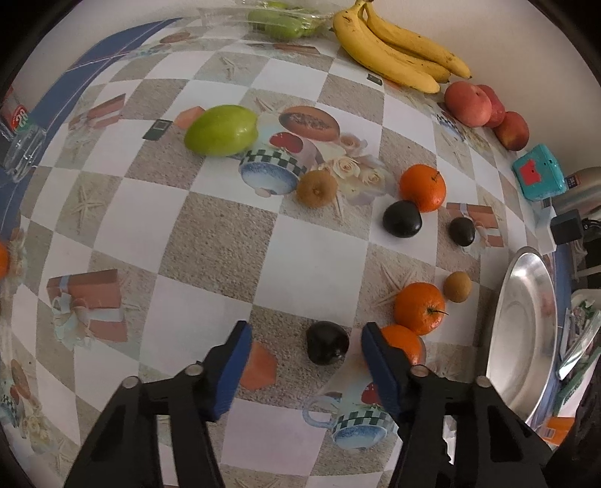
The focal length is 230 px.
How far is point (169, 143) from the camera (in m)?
0.146
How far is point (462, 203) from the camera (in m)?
0.193
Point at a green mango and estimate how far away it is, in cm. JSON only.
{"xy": [222, 129], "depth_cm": 12.4}
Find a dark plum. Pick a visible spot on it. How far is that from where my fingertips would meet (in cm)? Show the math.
Where the fingertips would meet: at (304, 324), depth ≈ 13.1 cm
Dark plum: at (325, 342), depth ≈ 12.5 cm
Ahead = object depth - fingertip depth = 12.5 - 13.1 = -0.6 cm
Right of the fingertips ≈ 1.2 cm
Down from the fingertips ≈ 0.9 cm
Total distance = √(ahead² + right² + down²) = √((-0.6)² + 1.2² + 0.9²) = 1.6 cm
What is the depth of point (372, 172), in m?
0.175
